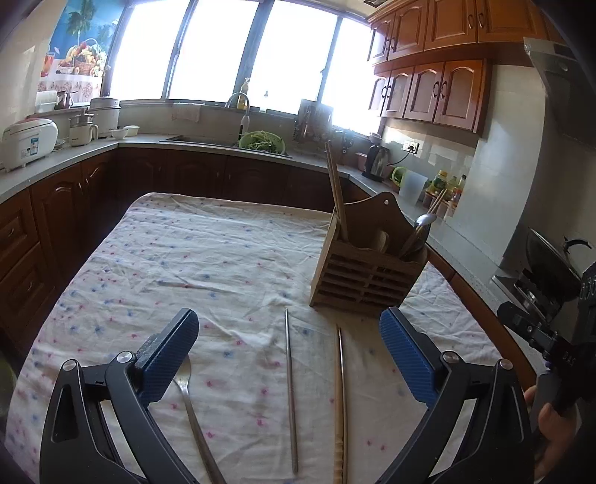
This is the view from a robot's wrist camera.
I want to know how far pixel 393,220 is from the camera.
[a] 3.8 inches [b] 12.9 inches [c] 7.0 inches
b
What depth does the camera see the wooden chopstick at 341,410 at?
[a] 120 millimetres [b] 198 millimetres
b
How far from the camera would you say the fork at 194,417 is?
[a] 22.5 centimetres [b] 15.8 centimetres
b
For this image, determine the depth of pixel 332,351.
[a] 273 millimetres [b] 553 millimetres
a
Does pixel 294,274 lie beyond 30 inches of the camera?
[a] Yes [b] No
b
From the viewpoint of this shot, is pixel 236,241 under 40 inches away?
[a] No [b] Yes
b
